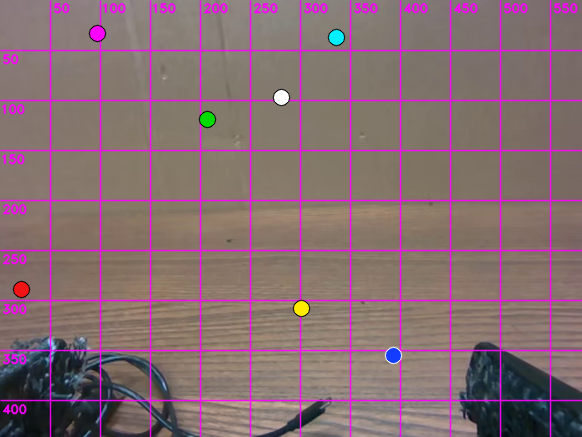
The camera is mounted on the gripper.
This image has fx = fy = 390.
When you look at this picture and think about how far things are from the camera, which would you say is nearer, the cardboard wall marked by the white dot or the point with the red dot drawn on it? The point with the red dot drawn on it
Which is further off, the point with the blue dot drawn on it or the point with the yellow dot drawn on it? The point with the yellow dot drawn on it
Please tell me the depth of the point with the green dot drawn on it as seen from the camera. 23.8 inches
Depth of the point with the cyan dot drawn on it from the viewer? 21.2 inches
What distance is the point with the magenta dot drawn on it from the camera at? 22.6 inches
